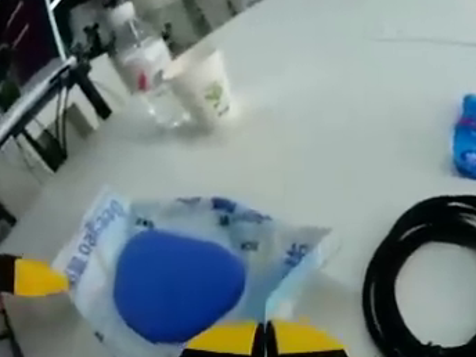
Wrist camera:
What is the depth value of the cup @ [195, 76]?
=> Roughly 0.280 m from the viewpoint.
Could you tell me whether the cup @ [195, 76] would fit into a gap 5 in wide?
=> yes
